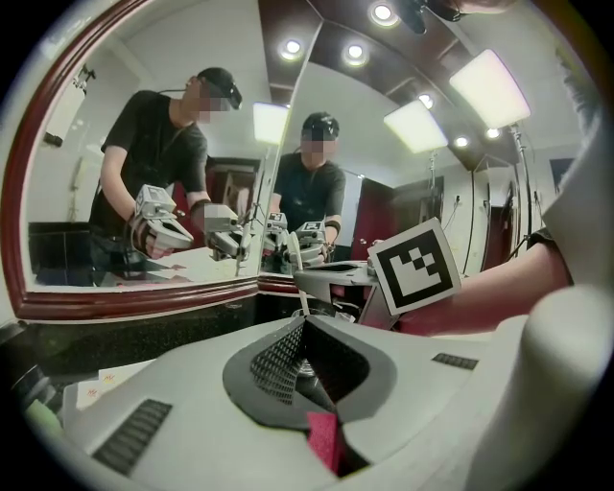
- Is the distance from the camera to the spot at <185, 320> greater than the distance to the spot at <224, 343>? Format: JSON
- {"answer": true}
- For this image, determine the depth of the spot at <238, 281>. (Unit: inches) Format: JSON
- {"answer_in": 9.5}
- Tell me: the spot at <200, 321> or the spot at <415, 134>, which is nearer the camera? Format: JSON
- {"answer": "spot at <200, 321>"}
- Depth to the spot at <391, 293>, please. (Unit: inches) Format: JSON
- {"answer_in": 4.5}
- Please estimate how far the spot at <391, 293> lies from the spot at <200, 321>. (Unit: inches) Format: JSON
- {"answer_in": 10.4}
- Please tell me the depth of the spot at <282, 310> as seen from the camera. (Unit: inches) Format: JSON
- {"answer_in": 11.5}
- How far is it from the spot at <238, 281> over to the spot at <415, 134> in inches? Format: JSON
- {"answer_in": 50.2}
